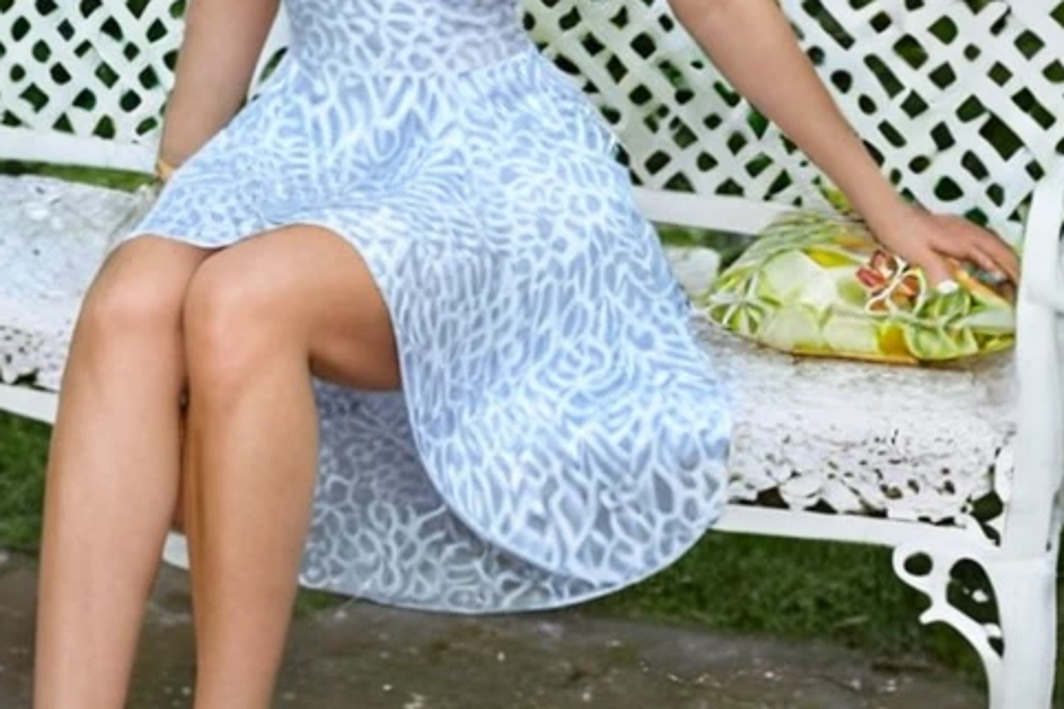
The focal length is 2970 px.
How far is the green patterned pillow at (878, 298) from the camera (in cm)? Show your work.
Edges: (704, 294), (1015, 324)
Real size: about 32.1 cm
Size in pixels = sqrt((1015 - 704)^2 + (324 - 294)^2) = 312 px
Distance = focal length * real size / size in pixels = 2970 * 32.1 / 312 = 305.6 cm
